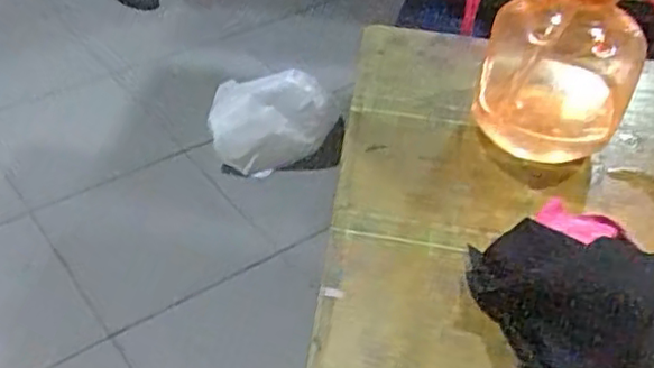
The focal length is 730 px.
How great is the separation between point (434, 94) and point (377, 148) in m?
0.071

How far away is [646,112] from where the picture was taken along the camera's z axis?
46.6cm

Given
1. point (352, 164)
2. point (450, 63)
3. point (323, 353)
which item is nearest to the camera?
point (323, 353)

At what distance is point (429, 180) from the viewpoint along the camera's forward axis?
15.76 inches

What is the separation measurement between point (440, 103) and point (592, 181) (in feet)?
0.318

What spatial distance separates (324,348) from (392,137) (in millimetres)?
154

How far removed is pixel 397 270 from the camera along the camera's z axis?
0.351 meters

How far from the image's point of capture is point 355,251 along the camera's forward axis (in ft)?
1.166

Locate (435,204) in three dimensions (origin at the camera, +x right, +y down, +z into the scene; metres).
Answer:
(0.056, 0.011, 0.386)

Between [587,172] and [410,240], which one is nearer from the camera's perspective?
[410,240]

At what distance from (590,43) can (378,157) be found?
120 millimetres

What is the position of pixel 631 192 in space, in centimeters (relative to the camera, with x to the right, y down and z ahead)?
(16.3, 0.4, 41.2)

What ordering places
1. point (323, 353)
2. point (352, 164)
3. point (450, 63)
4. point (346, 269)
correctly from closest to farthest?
point (323, 353) < point (346, 269) < point (352, 164) < point (450, 63)

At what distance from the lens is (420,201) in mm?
387

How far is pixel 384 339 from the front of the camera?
31.9 cm

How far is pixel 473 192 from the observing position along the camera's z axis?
1.300 ft

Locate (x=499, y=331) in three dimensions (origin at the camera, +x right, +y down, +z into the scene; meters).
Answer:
(0.074, 0.064, 0.326)

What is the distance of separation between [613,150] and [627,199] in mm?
33

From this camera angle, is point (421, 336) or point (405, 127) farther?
point (405, 127)

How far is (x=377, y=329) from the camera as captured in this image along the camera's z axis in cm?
32.2

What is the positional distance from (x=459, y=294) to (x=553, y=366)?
50mm

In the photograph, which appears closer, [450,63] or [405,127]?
[405,127]

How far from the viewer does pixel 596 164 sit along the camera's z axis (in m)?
0.418
